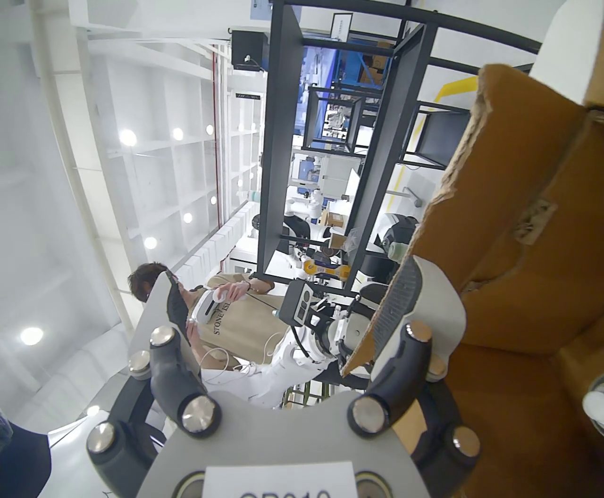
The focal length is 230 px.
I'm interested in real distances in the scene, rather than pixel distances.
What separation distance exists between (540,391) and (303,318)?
0.879ft

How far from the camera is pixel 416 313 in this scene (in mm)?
77

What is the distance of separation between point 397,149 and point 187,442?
25.16 inches

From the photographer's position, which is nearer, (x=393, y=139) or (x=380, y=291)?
(x=380, y=291)

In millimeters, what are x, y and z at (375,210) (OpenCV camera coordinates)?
(220, -104, 648)

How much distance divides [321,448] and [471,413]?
8.70 inches

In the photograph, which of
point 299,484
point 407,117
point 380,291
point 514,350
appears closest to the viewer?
point 299,484

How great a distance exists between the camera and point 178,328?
3.57 inches

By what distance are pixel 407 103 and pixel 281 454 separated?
2.104 ft

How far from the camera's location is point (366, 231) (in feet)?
2.262

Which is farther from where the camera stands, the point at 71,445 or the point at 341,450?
the point at 71,445

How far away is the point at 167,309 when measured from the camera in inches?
3.58

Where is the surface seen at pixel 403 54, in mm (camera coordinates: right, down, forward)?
(308, -568, 630)

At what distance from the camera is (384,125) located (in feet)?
2.301

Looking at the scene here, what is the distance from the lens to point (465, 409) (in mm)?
190

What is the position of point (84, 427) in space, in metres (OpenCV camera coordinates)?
(-0.394, 0.331, 0.386)

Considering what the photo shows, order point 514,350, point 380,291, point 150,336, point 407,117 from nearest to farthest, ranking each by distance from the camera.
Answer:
point 150,336
point 514,350
point 380,291
point 407,117

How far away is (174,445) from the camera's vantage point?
0.166ft

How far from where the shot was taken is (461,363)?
22.1cm

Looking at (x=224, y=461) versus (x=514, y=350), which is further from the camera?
(x=514, y=350)

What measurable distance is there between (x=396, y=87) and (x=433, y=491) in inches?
32.15

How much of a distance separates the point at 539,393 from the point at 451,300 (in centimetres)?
24.9

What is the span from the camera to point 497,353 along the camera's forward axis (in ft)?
0.757
